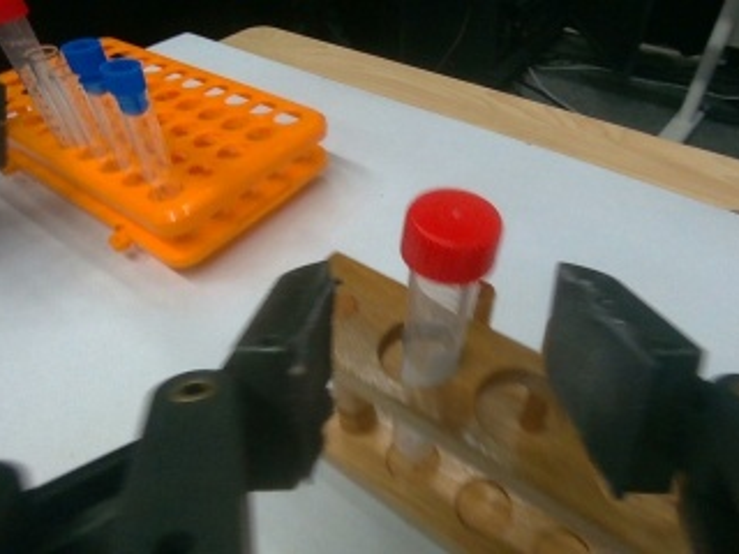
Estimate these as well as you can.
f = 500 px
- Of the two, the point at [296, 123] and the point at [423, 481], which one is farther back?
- The point at [296, 123] is the farther one.
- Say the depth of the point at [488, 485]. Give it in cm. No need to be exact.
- Roughly 18 cm.
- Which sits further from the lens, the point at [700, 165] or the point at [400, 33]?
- The point at [400, 33] is the more distant one.
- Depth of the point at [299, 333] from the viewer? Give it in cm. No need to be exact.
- Approximately 8 cm.
